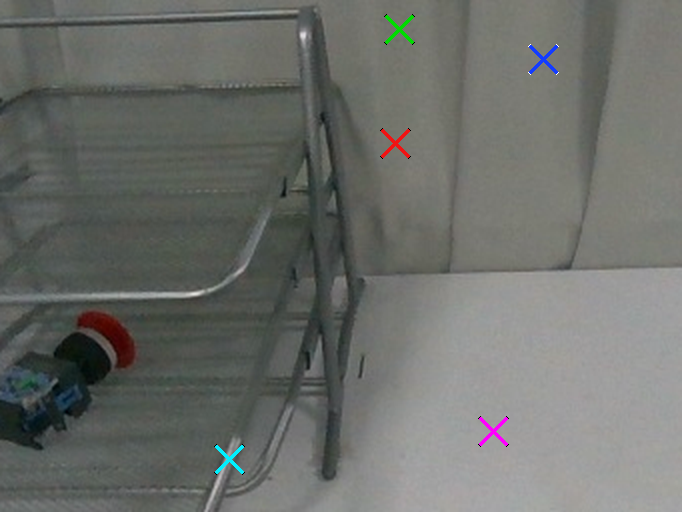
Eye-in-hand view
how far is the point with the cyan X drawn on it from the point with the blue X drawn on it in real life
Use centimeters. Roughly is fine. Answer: 43
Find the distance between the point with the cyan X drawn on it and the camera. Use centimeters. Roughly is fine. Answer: 37
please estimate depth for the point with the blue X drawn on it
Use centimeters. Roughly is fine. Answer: 65
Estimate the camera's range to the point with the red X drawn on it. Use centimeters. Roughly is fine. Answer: 69
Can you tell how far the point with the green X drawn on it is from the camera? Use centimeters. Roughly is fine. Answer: 66
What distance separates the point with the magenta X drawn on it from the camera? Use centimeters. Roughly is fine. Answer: 53
